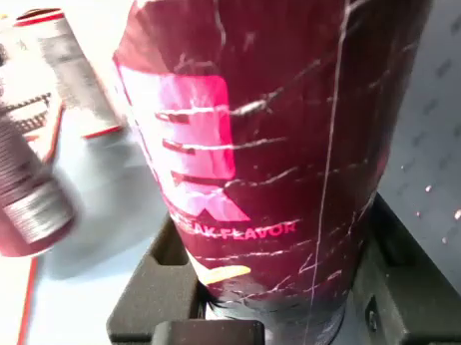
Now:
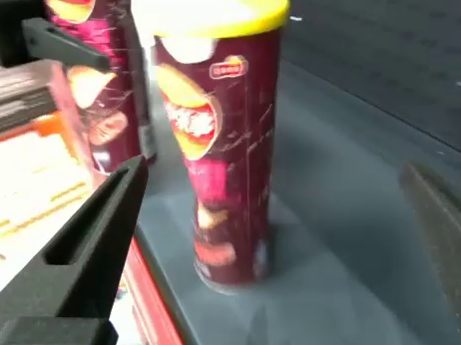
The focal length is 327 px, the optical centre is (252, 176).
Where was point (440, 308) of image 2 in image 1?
out of view
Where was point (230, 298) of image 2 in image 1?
out of view
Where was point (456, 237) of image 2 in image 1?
on the gripper
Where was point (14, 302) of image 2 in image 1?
on the gripper
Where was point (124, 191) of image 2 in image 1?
on the gripper
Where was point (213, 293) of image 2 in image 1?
out of view
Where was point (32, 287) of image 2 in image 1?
on the gripper
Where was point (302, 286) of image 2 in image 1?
out of view
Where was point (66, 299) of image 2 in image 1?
on the gripper
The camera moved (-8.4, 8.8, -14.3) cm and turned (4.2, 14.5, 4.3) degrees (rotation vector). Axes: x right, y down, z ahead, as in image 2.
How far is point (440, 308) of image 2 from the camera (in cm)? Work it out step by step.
Match in image 1: out of view, so can't triangulate
Depth by eye ≈ 27.0 cm
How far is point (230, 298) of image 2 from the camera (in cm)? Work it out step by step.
Match in image 1: out of view, so can't triangulate
Depth by eye ≈ 27.5 cm
